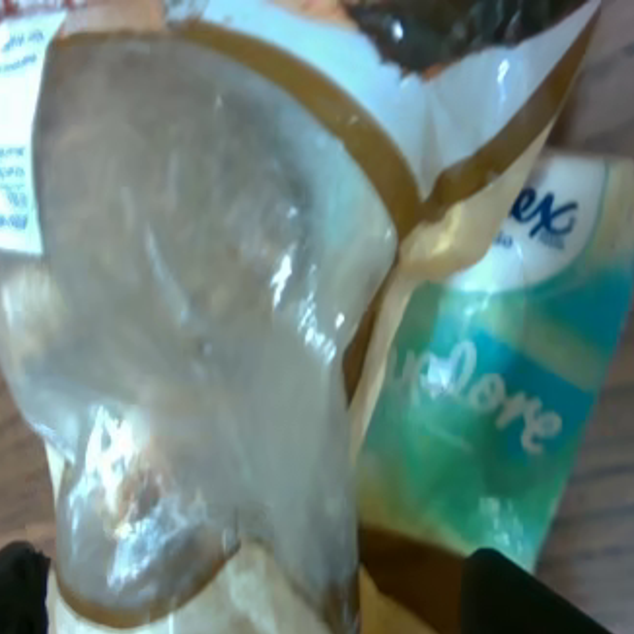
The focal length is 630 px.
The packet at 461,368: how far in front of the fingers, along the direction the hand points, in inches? 0.7 inches
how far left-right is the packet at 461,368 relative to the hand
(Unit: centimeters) right by 3.0 centimeters
